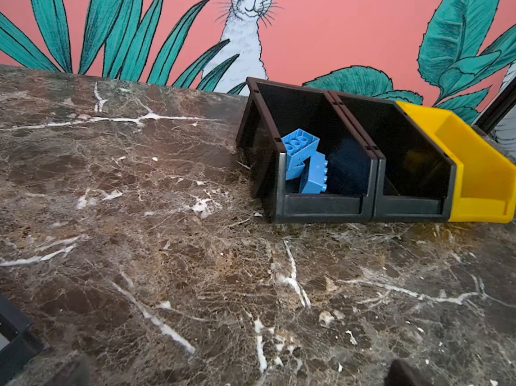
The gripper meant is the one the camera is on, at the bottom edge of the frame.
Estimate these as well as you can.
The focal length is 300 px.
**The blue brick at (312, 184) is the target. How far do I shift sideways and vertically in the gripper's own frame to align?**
The gripper should go 96 millimetres to the right and 51 millimetres down.

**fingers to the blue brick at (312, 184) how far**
About 285 millimetres straight-line.

